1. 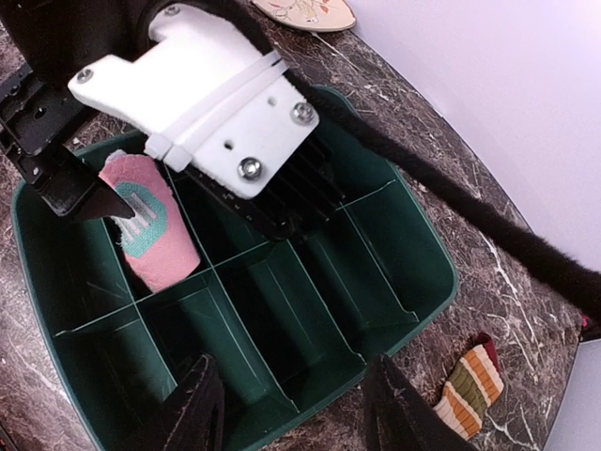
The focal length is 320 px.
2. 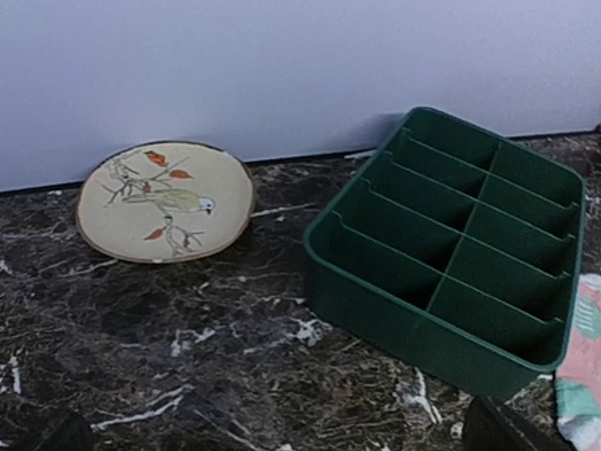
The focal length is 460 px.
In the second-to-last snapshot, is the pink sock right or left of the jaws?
left
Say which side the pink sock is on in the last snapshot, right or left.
right
